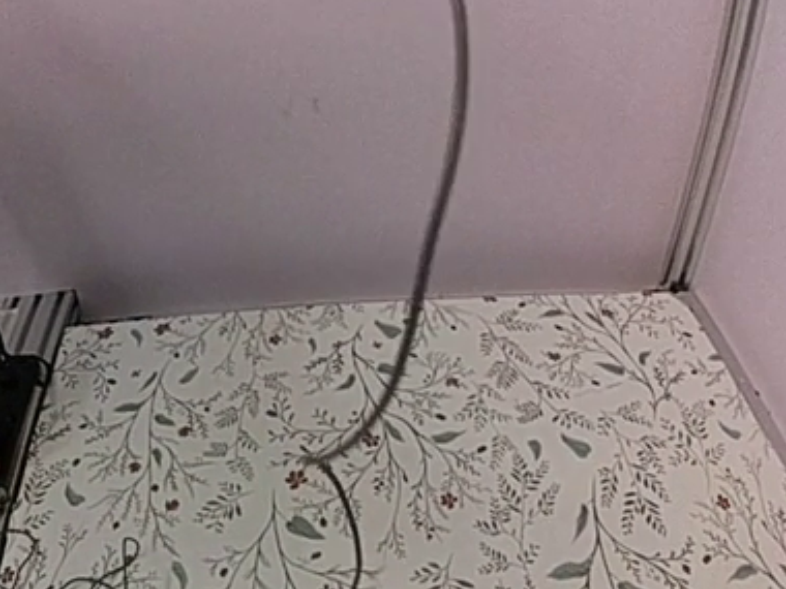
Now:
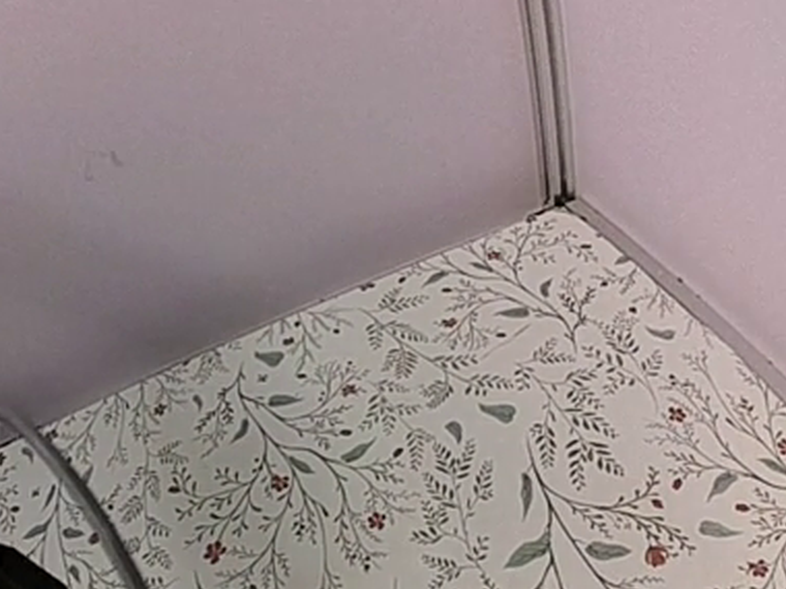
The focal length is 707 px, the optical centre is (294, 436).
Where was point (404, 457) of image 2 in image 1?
[486, 455]
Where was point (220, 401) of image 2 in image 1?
[333, 351]
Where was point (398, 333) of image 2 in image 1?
[507, 349]
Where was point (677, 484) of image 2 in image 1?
[707, 559]
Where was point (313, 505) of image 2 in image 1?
[396, 468]
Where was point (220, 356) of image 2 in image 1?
[342, 312]
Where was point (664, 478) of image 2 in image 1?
[698, 550]
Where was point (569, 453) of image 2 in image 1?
[626, 502]
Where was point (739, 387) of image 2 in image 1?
[780, 499]
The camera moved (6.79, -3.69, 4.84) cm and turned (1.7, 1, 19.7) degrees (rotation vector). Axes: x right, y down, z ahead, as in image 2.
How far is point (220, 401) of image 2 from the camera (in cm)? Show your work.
Match in image 1: (333, 351)
Lens distortion: small
Corrected for the turn = (333, 351) rotated by (-1.7, -1, -19.7) degrees = (294, 366)
Shift in x = 294 - 220 = 74 px
Pixels from centre = 294 - 294 = 0 px
Depth = (focal length * move right - pixels from centre * move ahead) / shift = (707 * 6.79 - 0 * 4.84) / 74 = (4800.53 - 0) / 74 = 4800.53 / 74 = 64.9 cm
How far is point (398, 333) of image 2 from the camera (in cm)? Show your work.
Match in image 1: (507, 349)
Lens distortion: too large to triangulate
Depth ≈ 63.4 cm
